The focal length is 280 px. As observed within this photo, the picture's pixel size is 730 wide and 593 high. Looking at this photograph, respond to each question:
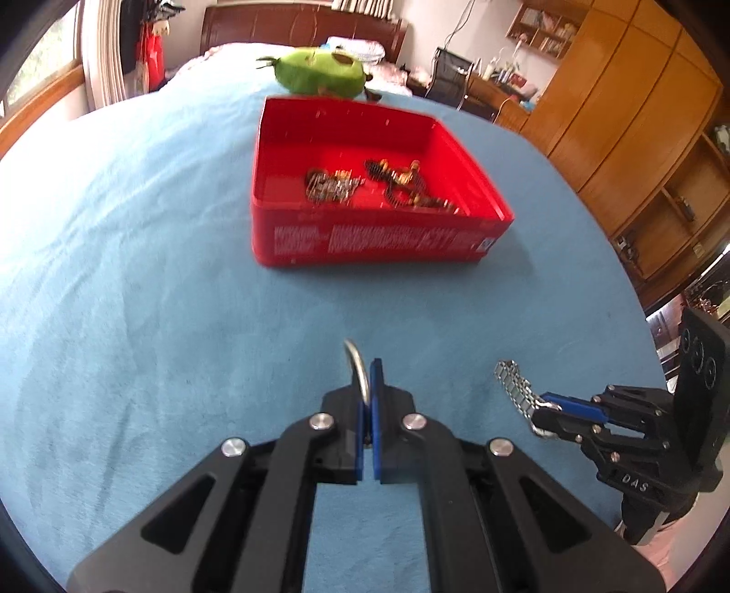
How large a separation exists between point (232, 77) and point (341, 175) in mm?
523

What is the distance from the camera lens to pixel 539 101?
1.423 m

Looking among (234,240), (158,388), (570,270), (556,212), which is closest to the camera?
(158,388)

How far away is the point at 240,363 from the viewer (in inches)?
7.44

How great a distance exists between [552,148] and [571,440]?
7.033 ft

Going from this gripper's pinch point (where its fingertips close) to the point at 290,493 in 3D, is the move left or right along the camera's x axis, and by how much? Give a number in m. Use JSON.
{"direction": "left", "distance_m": 0.017}

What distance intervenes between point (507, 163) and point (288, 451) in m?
0.655

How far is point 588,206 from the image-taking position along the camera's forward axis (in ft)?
4.262

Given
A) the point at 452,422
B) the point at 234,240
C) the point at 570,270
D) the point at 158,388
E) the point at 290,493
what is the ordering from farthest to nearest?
the point at 570,270 → the point at 234,240 → the point at 452,422 → the point at 158,388 → the point at 290,493

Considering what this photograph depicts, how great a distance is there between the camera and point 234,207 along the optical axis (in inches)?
10.21

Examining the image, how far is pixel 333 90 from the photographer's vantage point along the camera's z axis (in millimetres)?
426

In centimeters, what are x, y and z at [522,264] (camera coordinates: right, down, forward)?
(21.2, -5.0, 33.7)

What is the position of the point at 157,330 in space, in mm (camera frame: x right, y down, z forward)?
(-168, 23, 179)

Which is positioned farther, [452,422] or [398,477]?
[452,422]

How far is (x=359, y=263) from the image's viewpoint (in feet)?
0.865

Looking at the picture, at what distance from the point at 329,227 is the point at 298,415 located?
0.472 feet

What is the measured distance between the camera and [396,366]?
22.1 centimetres

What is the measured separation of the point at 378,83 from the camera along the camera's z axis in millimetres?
1578

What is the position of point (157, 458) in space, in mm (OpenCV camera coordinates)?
(-149, 112, 134)

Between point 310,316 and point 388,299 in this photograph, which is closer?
point 310,316

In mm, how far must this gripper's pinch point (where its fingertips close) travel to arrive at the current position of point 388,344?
101

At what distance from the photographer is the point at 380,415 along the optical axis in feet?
0.284

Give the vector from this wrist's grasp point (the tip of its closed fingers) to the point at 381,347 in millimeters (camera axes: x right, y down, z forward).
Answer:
(13, 3, 96)

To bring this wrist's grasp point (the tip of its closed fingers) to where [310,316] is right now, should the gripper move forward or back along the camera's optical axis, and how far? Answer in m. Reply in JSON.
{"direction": "forward", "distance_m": 0.094}

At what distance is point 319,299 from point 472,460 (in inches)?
7.35

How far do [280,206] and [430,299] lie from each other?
16.0 centimetres

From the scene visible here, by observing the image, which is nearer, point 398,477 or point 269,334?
point 398,477
